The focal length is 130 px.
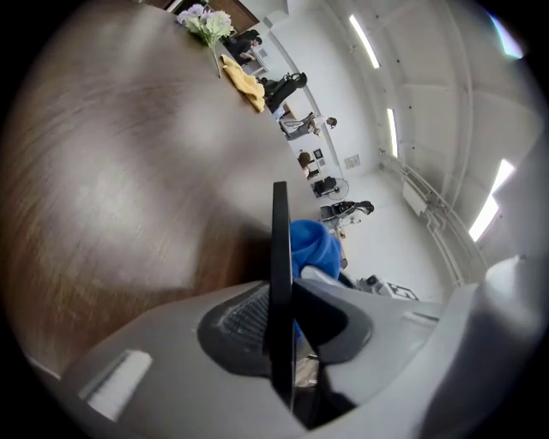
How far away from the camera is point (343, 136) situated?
341.4 cm

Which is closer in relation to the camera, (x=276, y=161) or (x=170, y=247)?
(x=170, y=247)

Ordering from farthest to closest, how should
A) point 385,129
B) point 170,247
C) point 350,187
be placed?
point 350,187 → point 385,129 → point 170,247

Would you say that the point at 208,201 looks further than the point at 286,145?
No

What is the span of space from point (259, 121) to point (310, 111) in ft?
13.061

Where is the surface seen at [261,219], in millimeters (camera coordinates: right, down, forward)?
(-26, 2, 198)

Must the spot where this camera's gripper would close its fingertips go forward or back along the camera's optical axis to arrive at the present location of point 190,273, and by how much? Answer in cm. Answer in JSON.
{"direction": "back", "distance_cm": 2.4}

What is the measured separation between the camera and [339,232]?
249.8cm

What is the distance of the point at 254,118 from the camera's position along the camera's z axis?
0.990 ft

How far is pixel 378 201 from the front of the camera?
3199 millimetres

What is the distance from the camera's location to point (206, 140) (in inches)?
5.39

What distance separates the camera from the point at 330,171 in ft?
14.266

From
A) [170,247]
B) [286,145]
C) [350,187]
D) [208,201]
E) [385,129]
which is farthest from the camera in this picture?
[350,187]

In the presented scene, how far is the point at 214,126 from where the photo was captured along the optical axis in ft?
0.506

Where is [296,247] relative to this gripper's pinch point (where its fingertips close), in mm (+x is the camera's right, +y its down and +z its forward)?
(17, -14, 57)

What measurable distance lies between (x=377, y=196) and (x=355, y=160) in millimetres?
1494

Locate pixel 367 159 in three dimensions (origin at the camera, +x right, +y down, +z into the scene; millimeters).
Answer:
(3155, -2036, 3781)

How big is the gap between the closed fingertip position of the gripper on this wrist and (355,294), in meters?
0.059

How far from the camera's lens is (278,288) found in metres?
0.099

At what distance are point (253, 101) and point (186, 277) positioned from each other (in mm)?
469

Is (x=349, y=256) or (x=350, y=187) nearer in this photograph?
(x=349, y=256)

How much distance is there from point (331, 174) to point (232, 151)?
492.4cm

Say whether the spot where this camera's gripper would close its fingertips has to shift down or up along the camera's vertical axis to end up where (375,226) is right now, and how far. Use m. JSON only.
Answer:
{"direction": "down", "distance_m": 0.182}

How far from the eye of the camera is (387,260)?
2.215m

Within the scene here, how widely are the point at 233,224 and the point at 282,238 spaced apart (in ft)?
0.211

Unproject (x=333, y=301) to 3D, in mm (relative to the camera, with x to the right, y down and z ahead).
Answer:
(32, 49, 64)

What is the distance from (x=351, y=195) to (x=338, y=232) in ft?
6.860
